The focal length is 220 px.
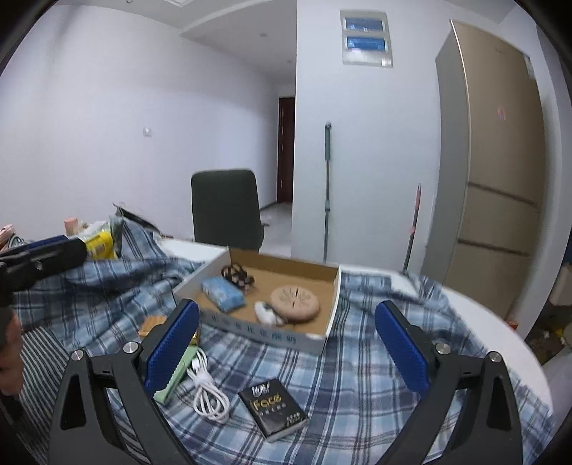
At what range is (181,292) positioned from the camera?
1.064ft

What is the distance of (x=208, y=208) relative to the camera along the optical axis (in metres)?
1.131

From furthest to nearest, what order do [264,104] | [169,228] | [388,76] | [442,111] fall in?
[264,104] > [169,228] > [388,76] > [442,111]

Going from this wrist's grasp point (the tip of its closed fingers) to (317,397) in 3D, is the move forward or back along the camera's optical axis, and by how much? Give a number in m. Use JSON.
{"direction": "forward", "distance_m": 0.070}

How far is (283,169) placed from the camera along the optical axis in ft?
13.693

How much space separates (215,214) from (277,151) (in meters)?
3.403

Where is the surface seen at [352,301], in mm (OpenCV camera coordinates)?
(119, 111, 366)

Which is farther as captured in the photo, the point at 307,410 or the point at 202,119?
the point at 202,119

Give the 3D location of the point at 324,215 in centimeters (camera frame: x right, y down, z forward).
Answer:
(26.2, -15.8, 145.6)

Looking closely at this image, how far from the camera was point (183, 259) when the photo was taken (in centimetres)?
42.2

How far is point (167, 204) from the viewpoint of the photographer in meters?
1.943

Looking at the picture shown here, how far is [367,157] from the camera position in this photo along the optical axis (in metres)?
1.231

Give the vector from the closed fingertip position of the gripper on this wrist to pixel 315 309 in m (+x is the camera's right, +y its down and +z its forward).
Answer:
(0.046, 0.073, 0.197)

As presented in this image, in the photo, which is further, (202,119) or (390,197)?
(202,119)

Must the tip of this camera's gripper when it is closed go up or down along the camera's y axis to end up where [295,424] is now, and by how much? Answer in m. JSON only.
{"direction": "down", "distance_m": 0.138}

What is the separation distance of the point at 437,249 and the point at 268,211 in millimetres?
3168

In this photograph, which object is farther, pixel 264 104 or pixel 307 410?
pixel 264 104

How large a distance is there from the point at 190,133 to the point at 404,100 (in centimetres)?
203.5

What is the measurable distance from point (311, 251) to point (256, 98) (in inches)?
113.32

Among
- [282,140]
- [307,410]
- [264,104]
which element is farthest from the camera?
[282,140]

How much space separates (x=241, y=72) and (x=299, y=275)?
329.4cm

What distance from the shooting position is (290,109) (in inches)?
145.99

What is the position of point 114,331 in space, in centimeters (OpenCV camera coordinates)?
(-27.1, 14.7, 24.9)

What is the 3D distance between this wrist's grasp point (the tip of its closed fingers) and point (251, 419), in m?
0.160

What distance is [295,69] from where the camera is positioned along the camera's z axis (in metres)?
2.821

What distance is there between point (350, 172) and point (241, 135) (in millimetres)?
2204

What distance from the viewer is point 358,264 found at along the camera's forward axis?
1.474 m
